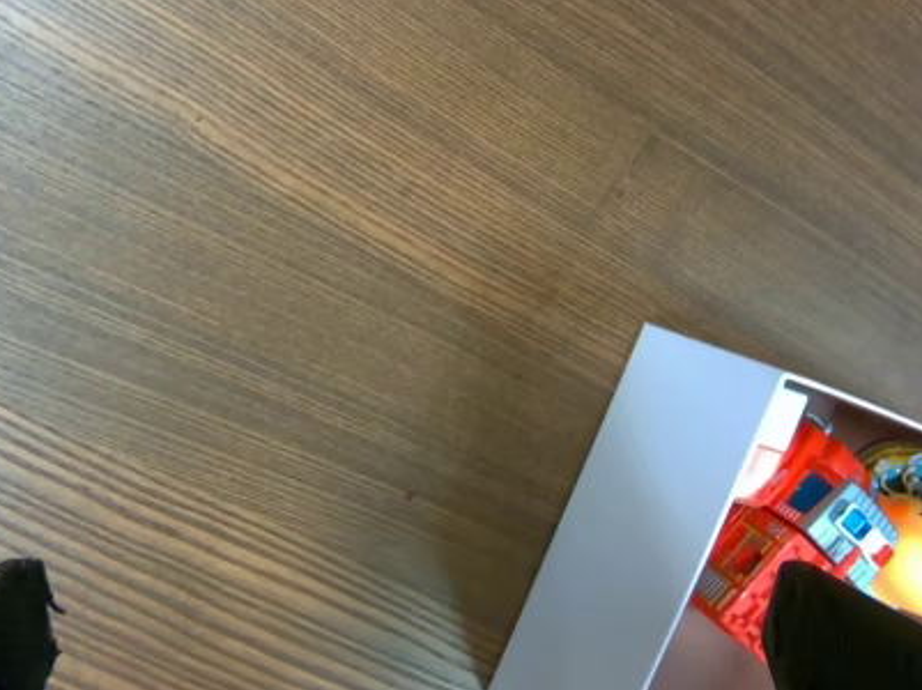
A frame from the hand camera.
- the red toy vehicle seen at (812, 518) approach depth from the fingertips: 6.0 inches
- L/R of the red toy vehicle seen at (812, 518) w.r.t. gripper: right
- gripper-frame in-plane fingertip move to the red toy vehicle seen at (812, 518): right by 6.0 inches; down by 4.6 inches
